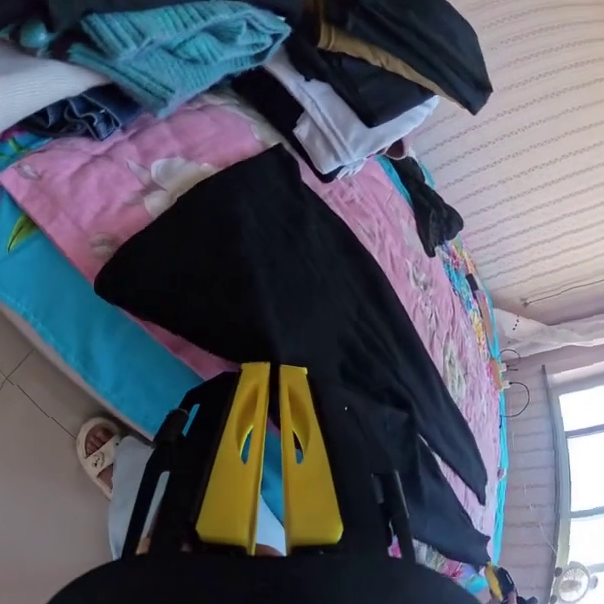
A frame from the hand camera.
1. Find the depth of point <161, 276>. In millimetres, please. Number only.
205
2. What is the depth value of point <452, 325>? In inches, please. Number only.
35
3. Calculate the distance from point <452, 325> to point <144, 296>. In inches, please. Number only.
37
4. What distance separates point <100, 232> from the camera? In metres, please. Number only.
0.20
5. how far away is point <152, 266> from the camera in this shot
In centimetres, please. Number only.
20
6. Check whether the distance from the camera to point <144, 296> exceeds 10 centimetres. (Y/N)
Y.
